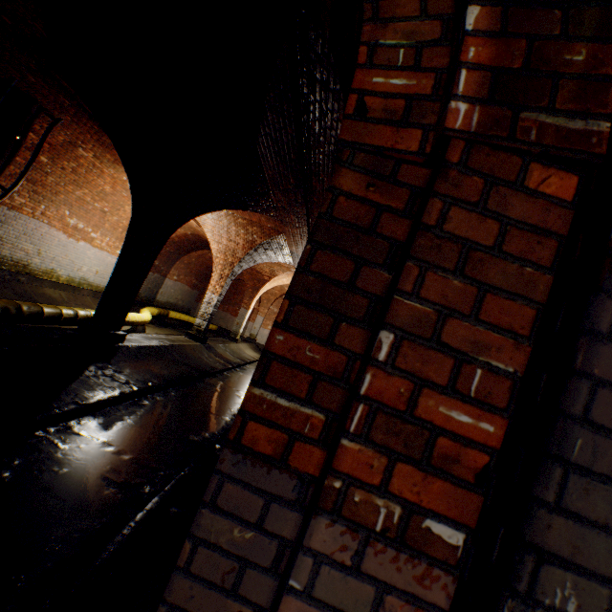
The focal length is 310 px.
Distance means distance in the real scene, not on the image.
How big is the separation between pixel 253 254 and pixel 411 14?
10590 millimetres

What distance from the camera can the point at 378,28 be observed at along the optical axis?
1.02m

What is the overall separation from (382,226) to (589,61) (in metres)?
0.65

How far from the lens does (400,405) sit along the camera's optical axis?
0.75 m

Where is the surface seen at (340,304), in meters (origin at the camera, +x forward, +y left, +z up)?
(0.94, -0.11, 0.00)

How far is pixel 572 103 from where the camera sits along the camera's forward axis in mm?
790

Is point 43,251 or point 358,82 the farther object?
point 43,251

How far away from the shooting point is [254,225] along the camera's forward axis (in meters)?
9.81

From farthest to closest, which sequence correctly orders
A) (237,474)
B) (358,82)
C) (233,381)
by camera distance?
1. (233,381)
2. (358,82)
3. (237,474)

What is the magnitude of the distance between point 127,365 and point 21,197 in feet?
20.9

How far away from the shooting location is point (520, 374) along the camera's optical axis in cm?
75

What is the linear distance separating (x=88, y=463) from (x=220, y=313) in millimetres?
19054

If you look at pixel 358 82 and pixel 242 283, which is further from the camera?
pixel 242 283

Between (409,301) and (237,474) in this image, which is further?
(237,474)

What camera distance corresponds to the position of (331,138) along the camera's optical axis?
13.7 ft

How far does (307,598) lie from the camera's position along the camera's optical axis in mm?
708

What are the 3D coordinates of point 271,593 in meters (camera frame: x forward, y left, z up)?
(0.85, 0.10, -0.80)

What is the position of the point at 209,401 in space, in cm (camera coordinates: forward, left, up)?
(671, 211, -209)

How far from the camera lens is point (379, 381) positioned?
0.76m

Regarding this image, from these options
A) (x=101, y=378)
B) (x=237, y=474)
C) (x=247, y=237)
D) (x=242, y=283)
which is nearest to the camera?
(x=237, y=474)

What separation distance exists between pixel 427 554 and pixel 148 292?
17283 mm

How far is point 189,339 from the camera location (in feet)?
35.6

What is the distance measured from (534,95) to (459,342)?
0.68 metres
